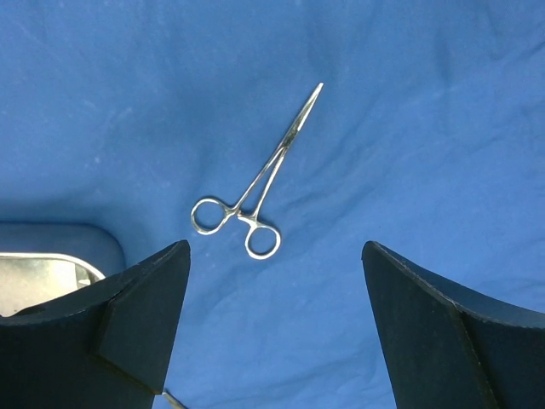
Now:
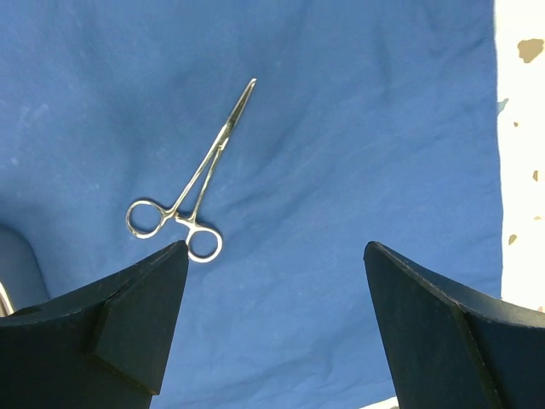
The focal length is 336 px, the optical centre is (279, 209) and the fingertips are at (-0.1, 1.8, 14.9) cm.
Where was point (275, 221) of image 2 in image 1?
[331, 220]
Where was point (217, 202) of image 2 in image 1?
[278, 201]
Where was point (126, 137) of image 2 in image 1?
[198, 138]
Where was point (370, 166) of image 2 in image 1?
[425, 167]
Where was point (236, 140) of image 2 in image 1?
[300, 142]
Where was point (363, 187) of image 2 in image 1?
[417, 188]
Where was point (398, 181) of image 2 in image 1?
[453, 183]
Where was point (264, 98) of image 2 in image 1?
[330, 101]
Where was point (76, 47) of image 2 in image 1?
[162, 55]
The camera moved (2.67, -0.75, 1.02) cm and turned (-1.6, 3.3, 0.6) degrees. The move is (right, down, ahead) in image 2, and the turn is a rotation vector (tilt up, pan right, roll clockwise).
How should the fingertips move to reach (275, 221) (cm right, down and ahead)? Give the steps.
In image 1: (331, 220)
Lens distortion: small
With the camera's turn undone = (331, 220) rotated by (1.6, -3.3, -0.6) degrees = (311, 210)
Parallax in x = 311 - 275 = 36 px
Pixels from centre = 311 - 279 = 32 px
Depth = (focal length × move right - pixels from centre × move ahead) / parallax = (336 × 2.67 - 32 × 1.02) / 36 = (897.12 - 32.64) / 36 = 864.48 / 36 = 24.0 cm
Right of the camera = (x - centre x) × depth / focal length = (275 - 279) × 24.0 / 336 = -0.3 cm
Down from the camera = (y - centre y) × depth / focal length = (221 - 209) × 24.0 / 336 = 0.9 cm
From the fingertips = (right, down, depth) - fingertips = (-0.3, 0.9, 24.0) - (-0.1, 1.8, 14.9) = (-0.2, -0.9, 9.1) cm
Would the fingertips close on that exact spot? no
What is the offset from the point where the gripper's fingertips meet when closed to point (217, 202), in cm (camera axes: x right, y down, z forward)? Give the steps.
In image 1: (278, 201)
Lens distortion: small
With the camera's turn undone = (278, 201) rotated by (1.6, -3.3, -0.6) degrees = (258, 192)
Parallax in x = 258 - 217 = 41 px
Pixels from centre = 258 - 279 = -21 px
Depth = (focal length × move right - pixels from centre × move ahead) / parallax = (336 × 2.67 - (-21) × 1.02) / 41 = (897.12 - (-21.42)) / 41 = 918.54 / 41 = 22.4 cm
Right of the camera = (x - centre x) × depth / focal length = (217 - 279) × 22.4 / 336 = -4.1 cm
Down from the camera = (y - centre y) × depth / focal length = (202 - 209) × 22.4 / 336 = -0.5 cm
From the fingertips = (right, down, depth) - fingertips = (-4.1, -0.5, 22.4) - (-0.1, 1.8, 14.9) = (-4.0, -2.3, 7.5) cm
Would the fingertips close on that exact spot? no
